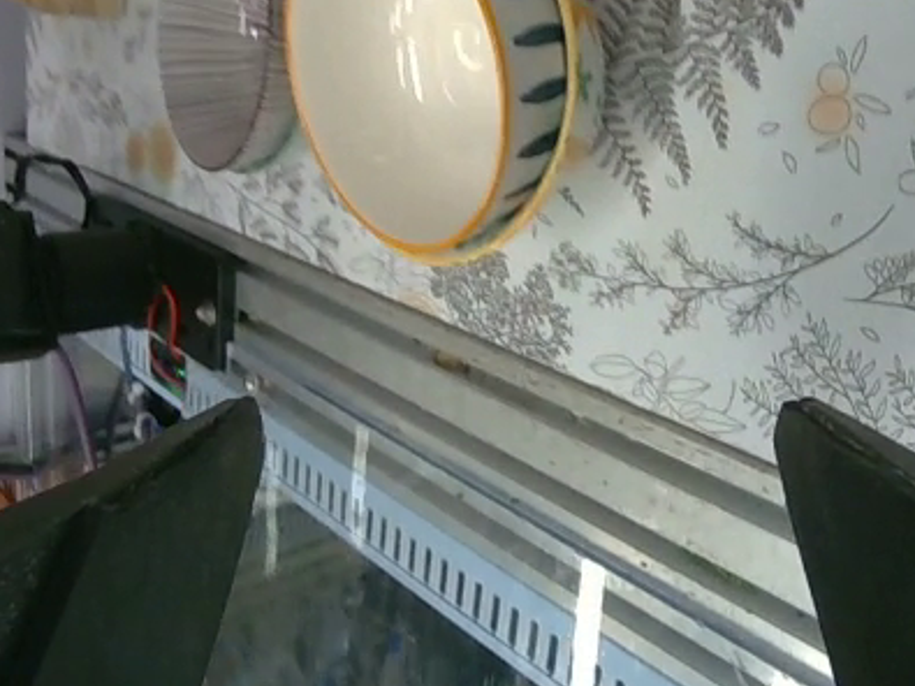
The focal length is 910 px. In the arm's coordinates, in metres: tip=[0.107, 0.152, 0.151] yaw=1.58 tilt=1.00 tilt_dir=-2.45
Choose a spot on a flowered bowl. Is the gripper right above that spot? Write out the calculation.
Flowered bowl: at (445, 49)
Going straight down, the gripper lands at: (891, 263)
Error right in the picture: about -0.139 m
Error up in the picture: about 0.062 m
Picture right, in the arm's axes = (cos(yaw), sin(yaw)) = (cos(1.58), sin(1.58)) = (-0.009, 1.000)
Picture up, in the arm's axes = (-sin(yaw), cos(yaw)) = (-1.000, -0.009)
Move = error right * picture right + error up * picture up = -0.139 * (-0.009, 1.000) + 0.062 * (-1.000, -0.009) = (-0.061, -0.140) m
New position = tip + move = (0.107, 0.152) + (-0.061, -0.140) = (0.046, 0.012) m
Length of the move = sqrt((-0.061)^2 + (-0.140)^2) = 0.153 m
Lined up (within 0.02 m)? 0.153 >= 0.02, so no
